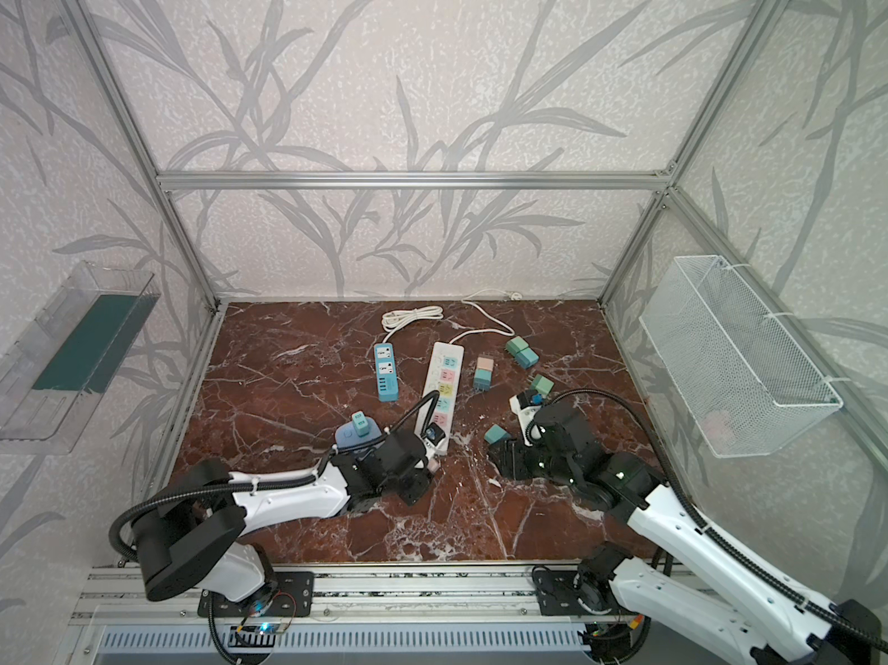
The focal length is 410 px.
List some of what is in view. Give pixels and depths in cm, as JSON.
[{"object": "green double cube plug", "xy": [525, 357], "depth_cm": 108.2}, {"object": "clear plastic tray", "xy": [94, 324], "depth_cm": 74.8}, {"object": "pink teal cube plug", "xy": [482, 379], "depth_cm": 104.6}, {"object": "teal USB power strip", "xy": [384, 354], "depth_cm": 108.9}]
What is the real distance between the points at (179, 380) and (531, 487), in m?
0.932
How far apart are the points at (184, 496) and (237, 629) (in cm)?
44.4
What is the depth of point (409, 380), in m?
1.065
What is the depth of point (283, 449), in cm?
94.8
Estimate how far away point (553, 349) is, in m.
1.137
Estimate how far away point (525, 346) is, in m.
1.114
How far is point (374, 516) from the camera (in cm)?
85.3
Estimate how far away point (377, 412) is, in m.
1.012
